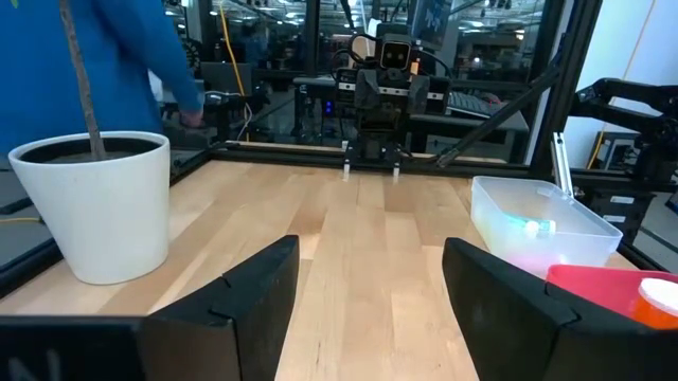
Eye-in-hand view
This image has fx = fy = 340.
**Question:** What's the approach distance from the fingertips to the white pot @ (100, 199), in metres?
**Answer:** 0.198 metres

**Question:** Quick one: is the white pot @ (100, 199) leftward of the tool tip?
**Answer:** yes

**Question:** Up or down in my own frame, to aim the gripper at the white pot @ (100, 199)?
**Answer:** down

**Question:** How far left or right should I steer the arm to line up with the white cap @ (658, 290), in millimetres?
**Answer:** right by 253 millimetres

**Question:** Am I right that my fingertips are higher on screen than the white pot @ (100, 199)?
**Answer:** no

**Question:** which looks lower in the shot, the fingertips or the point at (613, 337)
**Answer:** the point at (613, 337)

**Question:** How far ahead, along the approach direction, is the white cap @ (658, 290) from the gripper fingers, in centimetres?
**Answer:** 14.3 centimetres

